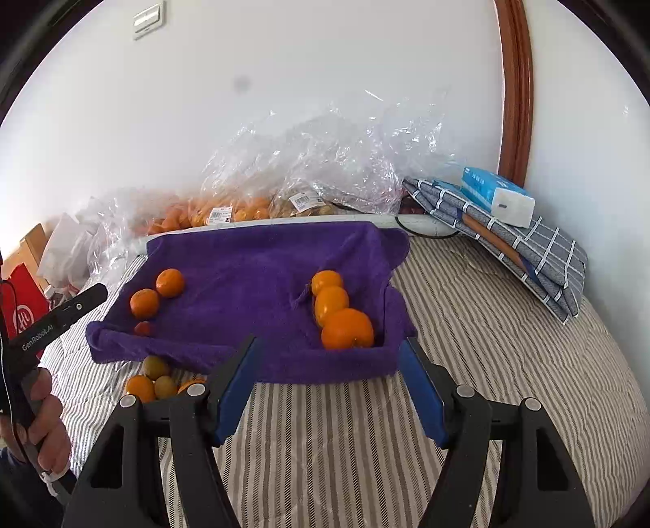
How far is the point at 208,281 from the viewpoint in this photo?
11.75 inches

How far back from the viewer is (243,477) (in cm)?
13.2

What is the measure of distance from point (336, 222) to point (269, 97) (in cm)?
29.7

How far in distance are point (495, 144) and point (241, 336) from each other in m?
0.65

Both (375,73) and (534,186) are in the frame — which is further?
(534,186)

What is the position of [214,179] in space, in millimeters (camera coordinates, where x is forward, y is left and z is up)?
(431, 227, 191)

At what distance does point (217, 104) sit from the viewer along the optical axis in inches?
14.53

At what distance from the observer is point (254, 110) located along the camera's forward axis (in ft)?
1.27

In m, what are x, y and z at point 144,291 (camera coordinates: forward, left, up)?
(0.248, 0.228, -0.018)

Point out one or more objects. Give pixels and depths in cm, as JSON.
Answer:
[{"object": "small red fruit", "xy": [143, 328], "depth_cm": 21.6}, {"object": "purple towel", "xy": [260, 264], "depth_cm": 31.6}, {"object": "striped bed", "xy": [467, 325], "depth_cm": 23.1}]

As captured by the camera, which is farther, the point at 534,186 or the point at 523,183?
the point at 523,183

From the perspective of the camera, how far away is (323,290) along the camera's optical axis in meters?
0.23

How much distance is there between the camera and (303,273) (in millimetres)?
294

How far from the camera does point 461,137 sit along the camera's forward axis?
1.427ft

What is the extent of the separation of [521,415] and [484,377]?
0.15 meters

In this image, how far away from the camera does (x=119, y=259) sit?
1.083 feet

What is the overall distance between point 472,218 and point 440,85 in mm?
326

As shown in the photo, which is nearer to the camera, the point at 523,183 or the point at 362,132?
the point at 362,132
